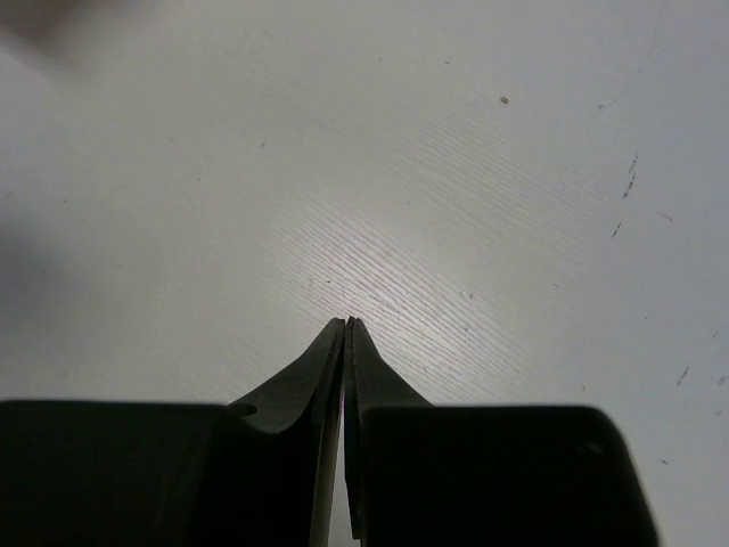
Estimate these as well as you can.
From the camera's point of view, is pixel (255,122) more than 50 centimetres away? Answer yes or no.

No

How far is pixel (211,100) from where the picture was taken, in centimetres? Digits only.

34.5

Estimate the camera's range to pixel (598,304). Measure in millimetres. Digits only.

298

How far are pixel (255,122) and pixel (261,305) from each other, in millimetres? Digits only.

144

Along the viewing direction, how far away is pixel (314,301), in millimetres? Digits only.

301

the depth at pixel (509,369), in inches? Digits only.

11.3

